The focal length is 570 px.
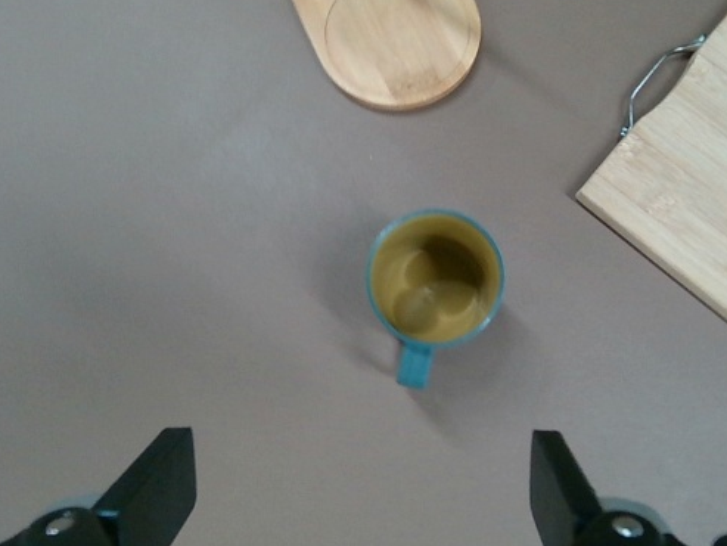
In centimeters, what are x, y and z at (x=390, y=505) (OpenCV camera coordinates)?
(1.9, 16.4, 41.0)

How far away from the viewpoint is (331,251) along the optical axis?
1.459 feet

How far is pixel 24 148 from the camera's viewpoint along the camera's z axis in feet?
1.58

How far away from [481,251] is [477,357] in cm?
10.3

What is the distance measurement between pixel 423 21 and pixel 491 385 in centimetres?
29.6

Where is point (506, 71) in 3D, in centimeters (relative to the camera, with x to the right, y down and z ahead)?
(11.8, -16.6, 45.7)

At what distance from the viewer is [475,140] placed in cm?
44.9

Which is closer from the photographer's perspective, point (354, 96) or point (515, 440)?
point (515, 440)

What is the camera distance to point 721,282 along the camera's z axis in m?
0.40

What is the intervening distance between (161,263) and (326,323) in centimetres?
13.9

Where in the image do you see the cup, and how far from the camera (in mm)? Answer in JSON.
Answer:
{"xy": [435, 276], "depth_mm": 428}

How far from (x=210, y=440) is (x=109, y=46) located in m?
0.34

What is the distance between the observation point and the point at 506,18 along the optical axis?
465mm

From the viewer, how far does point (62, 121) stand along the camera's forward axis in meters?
0.48

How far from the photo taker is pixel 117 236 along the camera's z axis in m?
0.46

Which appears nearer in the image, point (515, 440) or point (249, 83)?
point (515, 440)

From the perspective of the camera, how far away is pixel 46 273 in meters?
0.46

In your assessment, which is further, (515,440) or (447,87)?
(447,87)
